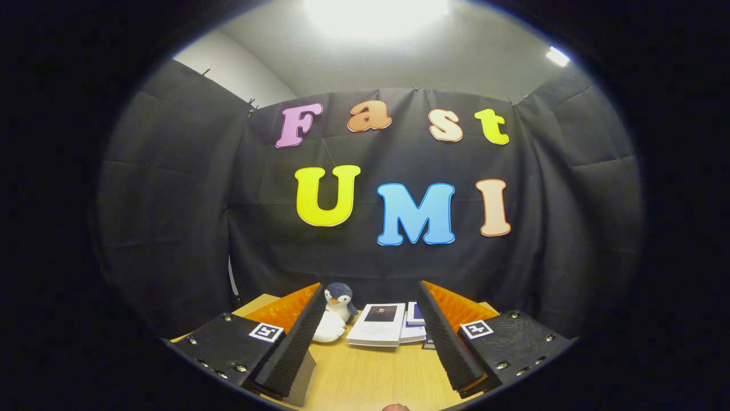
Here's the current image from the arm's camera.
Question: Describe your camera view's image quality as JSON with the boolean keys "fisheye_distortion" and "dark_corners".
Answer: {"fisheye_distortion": true, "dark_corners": true}

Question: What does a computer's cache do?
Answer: It keeps frequently used data close at hand so that it can be accessed faster.

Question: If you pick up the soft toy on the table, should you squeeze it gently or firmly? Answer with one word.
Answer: Gently

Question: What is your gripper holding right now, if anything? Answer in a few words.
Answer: Nothing, it's empty

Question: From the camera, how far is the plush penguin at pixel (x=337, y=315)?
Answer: 57.3 cm

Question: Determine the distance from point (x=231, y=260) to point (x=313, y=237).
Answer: 64.2 cm

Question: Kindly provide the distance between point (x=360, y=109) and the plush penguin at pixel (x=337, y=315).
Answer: 116.2 cm

